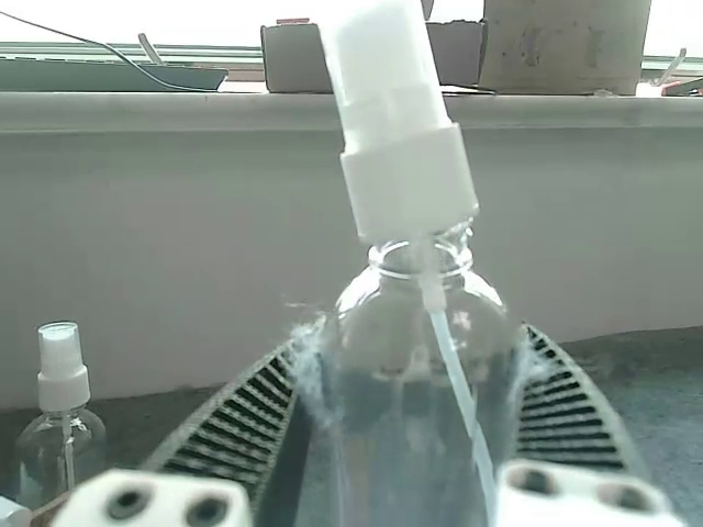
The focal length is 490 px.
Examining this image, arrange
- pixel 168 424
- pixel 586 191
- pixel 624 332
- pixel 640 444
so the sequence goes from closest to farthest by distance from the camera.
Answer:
pixel 640 444
pixel 168 424
pixel 586 191
pixel 624 332

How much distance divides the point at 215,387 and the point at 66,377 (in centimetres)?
23.8

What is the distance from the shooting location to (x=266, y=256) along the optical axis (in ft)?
1.506

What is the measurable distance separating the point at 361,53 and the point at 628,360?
0.525 m

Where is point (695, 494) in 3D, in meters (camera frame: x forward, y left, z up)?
(0.321, -0.225, -0.152)

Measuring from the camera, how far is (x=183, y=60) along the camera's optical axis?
2.575 feet

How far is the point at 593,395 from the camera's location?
0.089 m

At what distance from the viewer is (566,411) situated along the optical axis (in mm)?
89

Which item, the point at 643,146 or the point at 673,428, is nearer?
the point at 673,428

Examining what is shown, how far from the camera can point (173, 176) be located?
1.389 ft

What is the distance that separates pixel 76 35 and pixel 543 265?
733 mm

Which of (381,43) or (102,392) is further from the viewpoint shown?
(102,392)

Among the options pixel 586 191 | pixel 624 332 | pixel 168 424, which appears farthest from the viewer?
pixel 624 332

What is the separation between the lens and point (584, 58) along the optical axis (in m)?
0.508

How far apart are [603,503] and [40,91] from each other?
1.412 ft

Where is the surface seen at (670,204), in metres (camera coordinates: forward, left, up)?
(0.545, -0.350, 0.063)

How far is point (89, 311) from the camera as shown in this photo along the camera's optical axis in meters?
0.436

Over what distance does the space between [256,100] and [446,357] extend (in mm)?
347

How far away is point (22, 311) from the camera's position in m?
0.423

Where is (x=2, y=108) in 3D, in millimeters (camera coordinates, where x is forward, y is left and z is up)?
(355, 250, 111)

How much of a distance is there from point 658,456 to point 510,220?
24.2 cm

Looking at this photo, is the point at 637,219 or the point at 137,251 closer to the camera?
the point at 137,251

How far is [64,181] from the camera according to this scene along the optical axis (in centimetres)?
40.6
